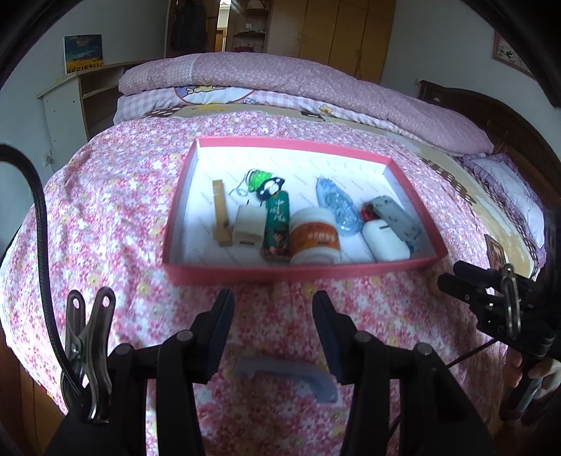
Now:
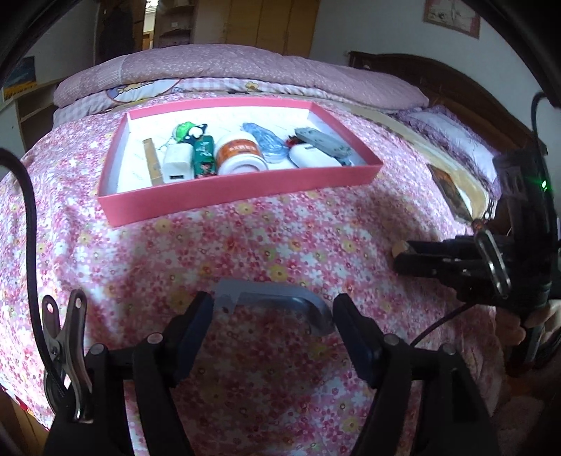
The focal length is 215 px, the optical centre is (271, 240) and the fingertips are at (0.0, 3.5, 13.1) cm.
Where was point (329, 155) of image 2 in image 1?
[400, 239]
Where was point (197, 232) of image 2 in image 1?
[261, 311]
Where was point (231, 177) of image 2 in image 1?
[307, 270]
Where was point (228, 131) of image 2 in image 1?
[303, 183]
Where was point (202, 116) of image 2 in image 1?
[278, 157]
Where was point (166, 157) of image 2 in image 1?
[238, 220]
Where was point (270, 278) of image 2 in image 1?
[316, 366]
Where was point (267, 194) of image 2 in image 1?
[333, 277]
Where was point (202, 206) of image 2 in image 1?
[269, 282]
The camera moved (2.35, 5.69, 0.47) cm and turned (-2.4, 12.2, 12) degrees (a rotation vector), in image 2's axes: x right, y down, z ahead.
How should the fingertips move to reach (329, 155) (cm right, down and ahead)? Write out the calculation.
In image 1: (400, 239)
Lens distortion: noticeable, but triangulation still works here
Corrected for the turn = (400, 239) rotated by (2.4, -12.2, -12) degrees = (341, 211)
Shift in y = 211 - 155 = 56 px
Pixels from centre = 211 - 240 = -29 px
Depth = (focal length * move down - pixels from centre * move ahead) / shift = (215 * 5.69 - (-29) * 0.47) / 56 = (1223.35 - (-13.63)) / 56 = 1236.98 / 56 = 22.1 cm
Right of the camera ≈ 6.4 cm
Down from the camera ≈ -9.4 cm
From the fingertips = (right, down, depth) - fingertips = (6.4, -9.4, 22.1) - (0.0, 3.5, 13.1) = (6.4, -12.9, 9.0) cm
Would closing now pinch that exact spot? no
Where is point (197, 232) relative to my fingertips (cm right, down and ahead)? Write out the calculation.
In image 1: (261, 311)
Lens distortion: small
Corrected for the turn = (261, 311) rotated by (2.4, -12.2, -12) degrees = (229, 308)
Shift in y = 308 - 232 = 76 px
Pixels from centre = 308 - 240 = 68 px
Depth = (focal length * move down - pixels from centre * move ahead) / shift = (215 * 5.69 - 68 * 0.47) / 76 = (1223.35 - 31.96) / 76 = 1191.39 / 76 = 15.7 cm
Right of the camera ≈ -5.6 cm
Down from the camera ≈ -0.6 cm
From the fingertips = (right, down, depth) - fingertips = (-5.6, -0.6, 15.7) - (0.0, 3.5, 13.1) = (-5.6, -4.1, 2.6) cm
Would closing now pinch that exact spot? no
